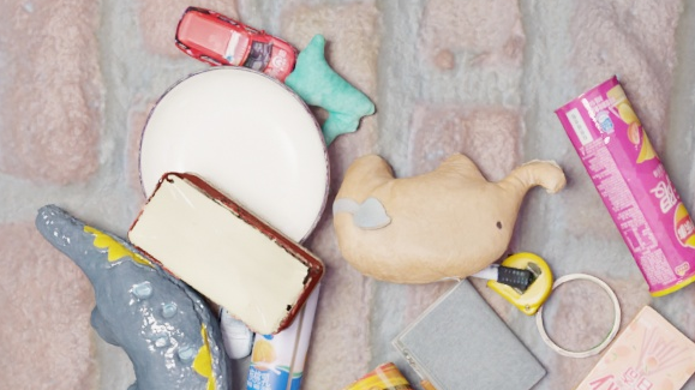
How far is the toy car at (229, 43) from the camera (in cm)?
106.1
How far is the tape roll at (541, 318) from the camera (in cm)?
112.4
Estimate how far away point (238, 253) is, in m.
0.986
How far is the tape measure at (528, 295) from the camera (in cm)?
110.3
